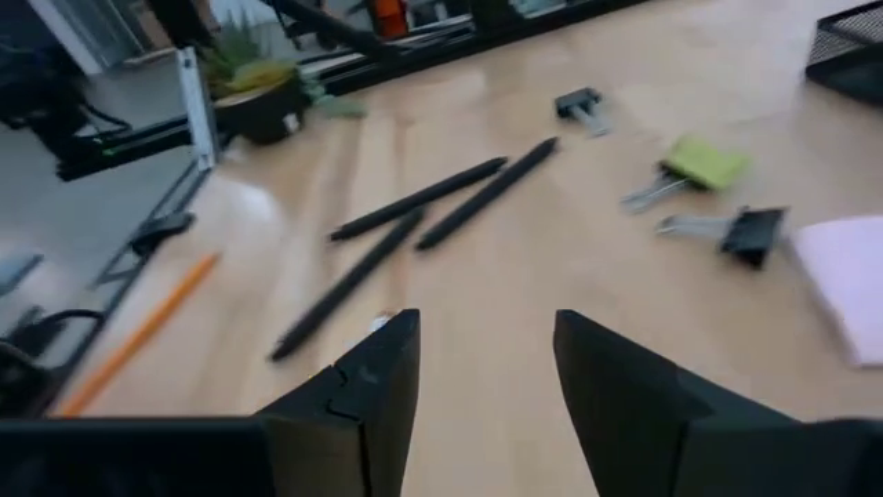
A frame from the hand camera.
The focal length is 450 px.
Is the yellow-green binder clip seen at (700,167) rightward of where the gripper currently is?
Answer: yes
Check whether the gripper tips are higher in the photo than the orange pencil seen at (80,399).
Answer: Yes.
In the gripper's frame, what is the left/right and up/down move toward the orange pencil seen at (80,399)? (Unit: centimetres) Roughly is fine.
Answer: The alignment correction needed for the orange pencil seen at (80,399) in the gripper frame is 23cm left and 12cm down.
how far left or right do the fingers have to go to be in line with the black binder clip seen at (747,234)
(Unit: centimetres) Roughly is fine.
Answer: Estimate: 13cm right.
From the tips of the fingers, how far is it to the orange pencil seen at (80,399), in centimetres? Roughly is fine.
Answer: The fingertips are 29cm from the orange pencil seen at (80,399).
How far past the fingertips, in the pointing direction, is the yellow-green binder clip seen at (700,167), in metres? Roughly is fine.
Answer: Estimated 0.16m.
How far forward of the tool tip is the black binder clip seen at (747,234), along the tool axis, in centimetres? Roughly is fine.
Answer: It's 11cm.
